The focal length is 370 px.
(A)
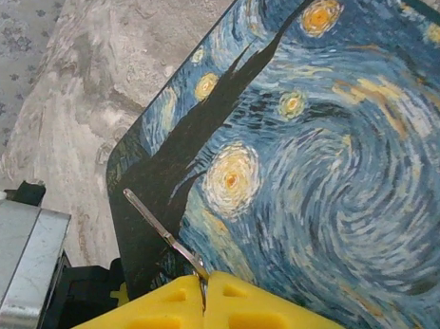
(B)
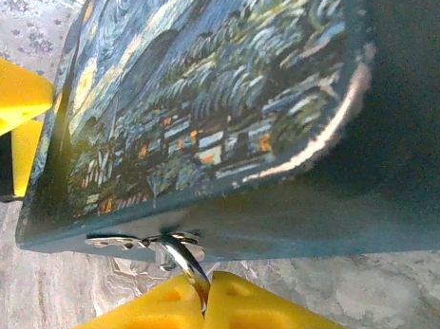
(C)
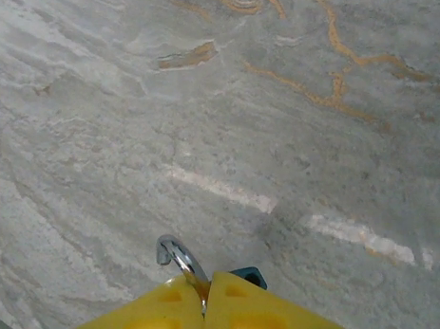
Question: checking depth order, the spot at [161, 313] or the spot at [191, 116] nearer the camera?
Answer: the spot at [161, 313]

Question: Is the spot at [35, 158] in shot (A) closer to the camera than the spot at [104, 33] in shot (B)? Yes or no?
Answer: no

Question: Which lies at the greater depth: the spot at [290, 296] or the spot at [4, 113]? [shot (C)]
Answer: the spot at [4, 113]

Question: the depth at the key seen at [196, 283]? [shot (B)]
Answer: 0.085 metres

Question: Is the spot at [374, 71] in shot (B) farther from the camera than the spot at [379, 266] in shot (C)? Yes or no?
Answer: no

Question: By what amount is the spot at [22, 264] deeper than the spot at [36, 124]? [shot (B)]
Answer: 0.182 metres

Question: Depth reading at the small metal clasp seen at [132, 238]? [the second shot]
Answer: 0.100 metres

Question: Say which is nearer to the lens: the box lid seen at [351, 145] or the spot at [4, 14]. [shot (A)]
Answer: the box lid seen at [351, 145]

